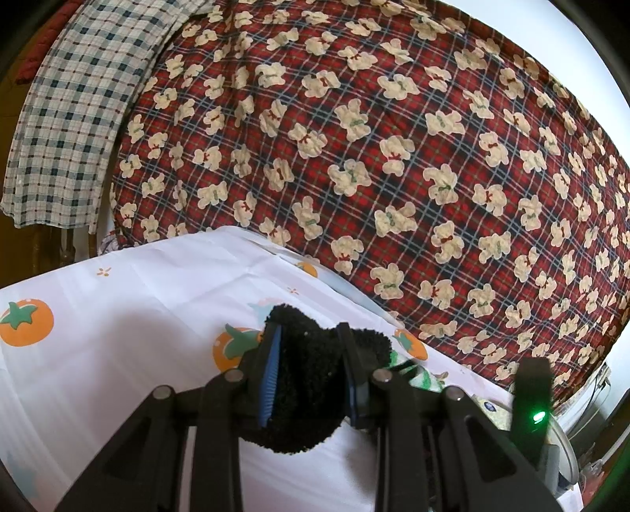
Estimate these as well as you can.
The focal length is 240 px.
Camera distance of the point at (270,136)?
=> 42 cm
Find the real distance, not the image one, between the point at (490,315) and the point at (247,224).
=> 57 cm
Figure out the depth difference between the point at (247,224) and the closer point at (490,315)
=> 14 cm
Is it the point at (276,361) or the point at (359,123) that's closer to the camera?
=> the point at (276,361)
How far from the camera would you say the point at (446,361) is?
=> 43 cm
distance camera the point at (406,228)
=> 39 cm
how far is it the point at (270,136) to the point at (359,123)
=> 17 cm
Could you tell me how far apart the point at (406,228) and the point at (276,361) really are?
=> 37 cm
